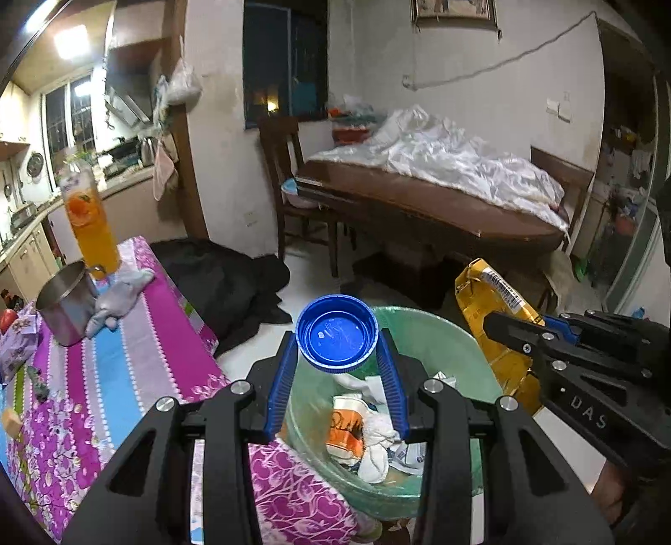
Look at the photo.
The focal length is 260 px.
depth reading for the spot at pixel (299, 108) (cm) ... 156.2
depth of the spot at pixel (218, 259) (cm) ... 131.5
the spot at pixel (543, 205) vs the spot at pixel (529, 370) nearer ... spot at pixel (529, 370)
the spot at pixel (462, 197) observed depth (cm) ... 65.7
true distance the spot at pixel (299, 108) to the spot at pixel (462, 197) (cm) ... 148.9
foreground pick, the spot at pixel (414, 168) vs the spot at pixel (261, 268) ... spot at pixel (414, 168)
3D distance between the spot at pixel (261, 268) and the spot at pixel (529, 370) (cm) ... 155.1
